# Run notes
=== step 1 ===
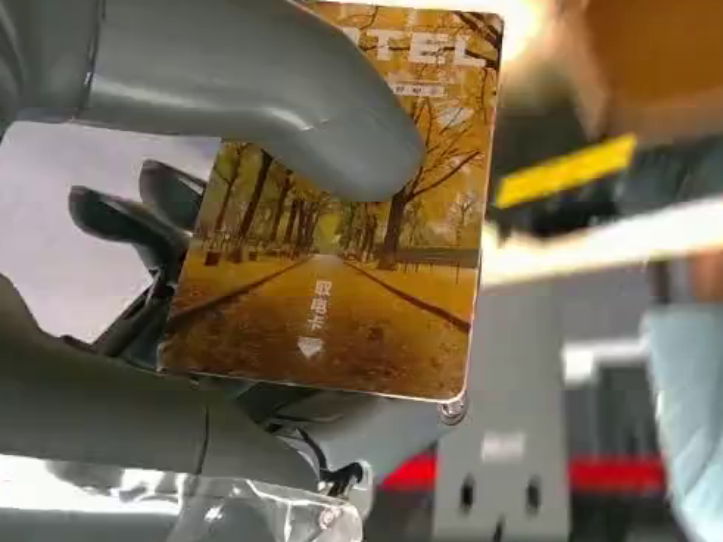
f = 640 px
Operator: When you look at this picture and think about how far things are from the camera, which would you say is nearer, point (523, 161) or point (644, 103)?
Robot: Checking point (523, 161) against point (644, 103), the one with less depth is point (644, 103).
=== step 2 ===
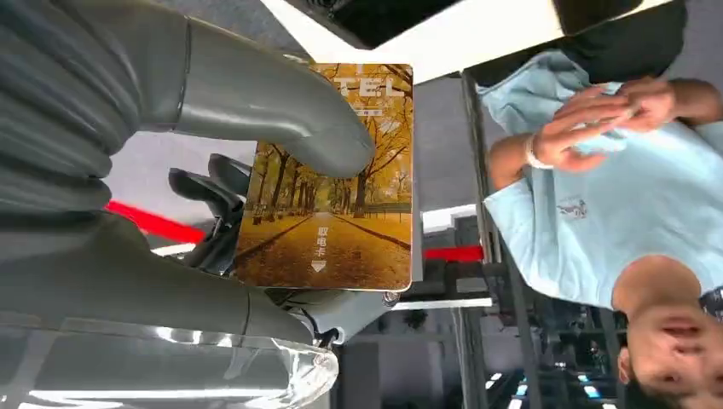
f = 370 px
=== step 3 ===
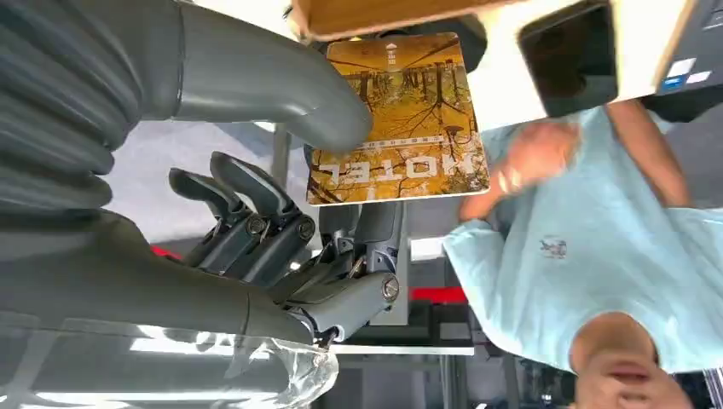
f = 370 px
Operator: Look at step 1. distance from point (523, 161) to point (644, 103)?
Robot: The straight-line distance between point (523, 161) and point (644, 103) is 19.1 centimetres.
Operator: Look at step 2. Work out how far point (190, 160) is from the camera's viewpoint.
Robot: The z-distance from the camera to point (190, 160) is 232.4 centimetres.
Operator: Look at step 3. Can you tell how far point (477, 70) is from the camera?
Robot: From where the picture was taken, point (477, 70) is about 43.0 centimetres away.
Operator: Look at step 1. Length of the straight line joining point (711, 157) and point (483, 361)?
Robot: From point (711, 157) to point (483, 361) it is 79.3 centimetres.
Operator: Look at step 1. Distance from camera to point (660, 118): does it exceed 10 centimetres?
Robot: Yes.
